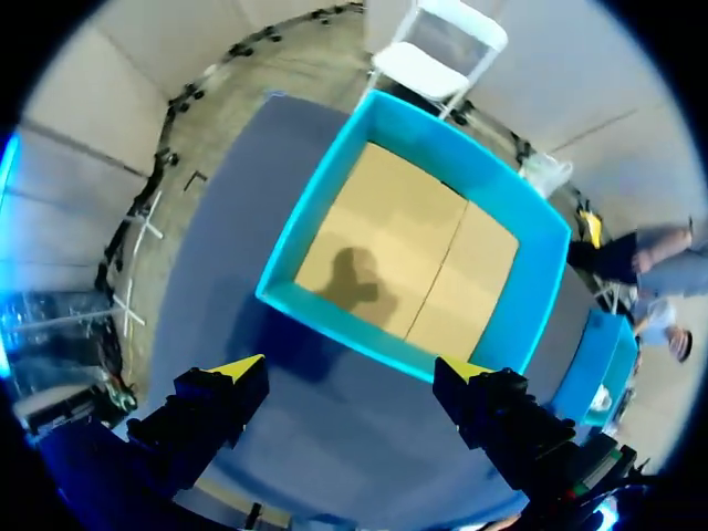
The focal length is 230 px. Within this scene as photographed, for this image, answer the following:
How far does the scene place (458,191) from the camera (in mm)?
378

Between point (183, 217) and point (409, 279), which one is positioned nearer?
point (409, 279)

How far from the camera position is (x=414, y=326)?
38.2cm

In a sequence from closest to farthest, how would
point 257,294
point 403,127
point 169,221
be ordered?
1. point 257,294
2. point 403,127
3. point 169,221

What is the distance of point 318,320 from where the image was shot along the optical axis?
25.3cm

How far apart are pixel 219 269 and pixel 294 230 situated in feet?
0.710

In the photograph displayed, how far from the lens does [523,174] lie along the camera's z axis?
3.888ft

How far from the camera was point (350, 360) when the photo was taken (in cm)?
38.2

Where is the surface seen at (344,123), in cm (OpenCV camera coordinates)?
(-1.4, -27.7, 37.8)

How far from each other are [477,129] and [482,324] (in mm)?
1448

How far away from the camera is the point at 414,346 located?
36.6 cm

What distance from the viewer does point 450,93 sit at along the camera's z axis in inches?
29.21

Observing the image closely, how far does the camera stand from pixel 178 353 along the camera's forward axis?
1.211 ft

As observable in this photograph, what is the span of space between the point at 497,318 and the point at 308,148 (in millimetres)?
463

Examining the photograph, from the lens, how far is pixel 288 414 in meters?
0.379

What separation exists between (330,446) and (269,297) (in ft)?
1.206

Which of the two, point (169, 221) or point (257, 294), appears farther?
point (169, 221)

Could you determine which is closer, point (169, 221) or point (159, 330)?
point (159, 330)

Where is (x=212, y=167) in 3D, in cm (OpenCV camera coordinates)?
(-83.3, -61.8, 112.4)

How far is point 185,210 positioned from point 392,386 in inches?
56.06

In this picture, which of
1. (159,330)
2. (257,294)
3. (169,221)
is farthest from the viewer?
(169,221)

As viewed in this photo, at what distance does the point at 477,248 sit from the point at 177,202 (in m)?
1.549

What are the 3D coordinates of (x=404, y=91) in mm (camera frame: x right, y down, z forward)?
(337, -1157, 1156)
